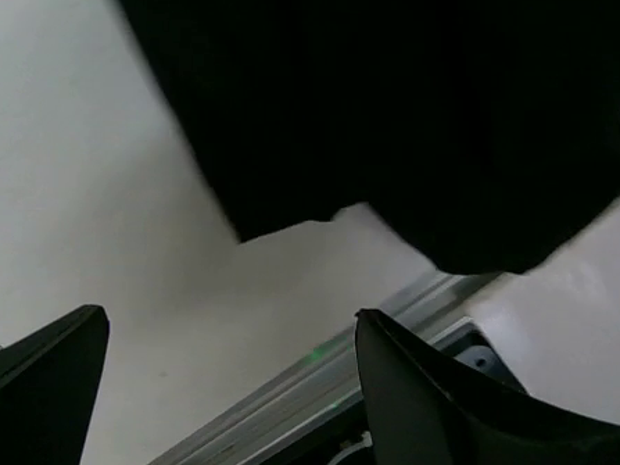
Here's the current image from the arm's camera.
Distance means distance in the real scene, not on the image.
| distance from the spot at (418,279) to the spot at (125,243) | 14.5 cm |
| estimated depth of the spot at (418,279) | 28.2 cm |
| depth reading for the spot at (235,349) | 28.1 cm |
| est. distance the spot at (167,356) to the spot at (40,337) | 16.9 cm |
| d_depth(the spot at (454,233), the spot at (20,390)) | 14.2 cm |
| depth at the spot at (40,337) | 11.0 cm |
